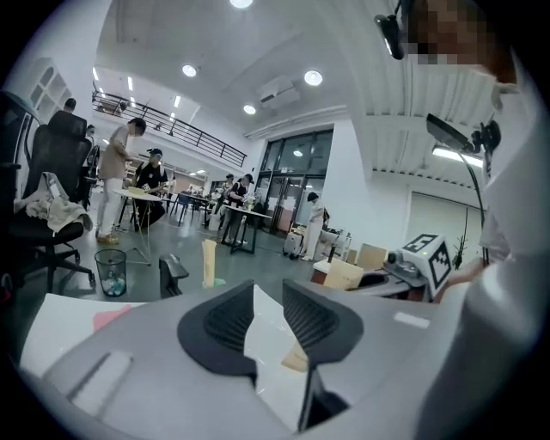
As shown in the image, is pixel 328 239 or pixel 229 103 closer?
pixel 328 239

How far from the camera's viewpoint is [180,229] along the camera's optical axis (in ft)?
7.735

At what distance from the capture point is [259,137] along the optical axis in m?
6.037

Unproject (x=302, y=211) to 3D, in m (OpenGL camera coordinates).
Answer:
(1.055, 0.267, -4.494)

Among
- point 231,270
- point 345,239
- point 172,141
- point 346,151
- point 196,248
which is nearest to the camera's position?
point 231,270

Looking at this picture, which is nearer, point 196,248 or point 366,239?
point 196,248

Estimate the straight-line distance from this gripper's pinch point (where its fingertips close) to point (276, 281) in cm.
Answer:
167.5

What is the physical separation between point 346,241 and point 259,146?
5.765 metres

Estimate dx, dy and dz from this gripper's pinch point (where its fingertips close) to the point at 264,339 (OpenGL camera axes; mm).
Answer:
(-28, -265, -160)

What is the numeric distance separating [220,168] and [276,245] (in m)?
4.664

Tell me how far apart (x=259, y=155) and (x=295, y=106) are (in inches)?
106.99

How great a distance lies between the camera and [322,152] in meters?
4.248

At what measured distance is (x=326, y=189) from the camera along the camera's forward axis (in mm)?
3640

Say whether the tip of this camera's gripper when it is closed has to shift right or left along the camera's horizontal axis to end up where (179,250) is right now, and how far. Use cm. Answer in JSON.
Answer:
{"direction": "left", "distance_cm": 127.8}

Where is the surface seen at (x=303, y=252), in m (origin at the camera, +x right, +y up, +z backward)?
(0.715, -0.742, -2.834)

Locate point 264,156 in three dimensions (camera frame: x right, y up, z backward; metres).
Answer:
(-0.384, 3.098, -6.048)

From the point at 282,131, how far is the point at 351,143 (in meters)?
3.064

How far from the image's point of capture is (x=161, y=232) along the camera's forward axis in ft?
6.164

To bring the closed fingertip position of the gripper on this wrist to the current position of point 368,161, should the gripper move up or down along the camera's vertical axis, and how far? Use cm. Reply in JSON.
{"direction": "up", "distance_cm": 125.7}

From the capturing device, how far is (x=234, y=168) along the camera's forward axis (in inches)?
237.23

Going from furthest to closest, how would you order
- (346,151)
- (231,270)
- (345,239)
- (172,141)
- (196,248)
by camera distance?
(172,141), (346,151), (345,239), (196,248), (231,270)

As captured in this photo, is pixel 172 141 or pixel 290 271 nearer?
pixel 290 271

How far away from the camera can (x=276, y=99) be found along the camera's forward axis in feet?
12.772

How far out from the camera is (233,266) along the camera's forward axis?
1669 mm

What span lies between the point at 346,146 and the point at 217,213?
4.178 meters

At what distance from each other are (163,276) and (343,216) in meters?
3.766

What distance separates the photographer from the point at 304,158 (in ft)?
15.471
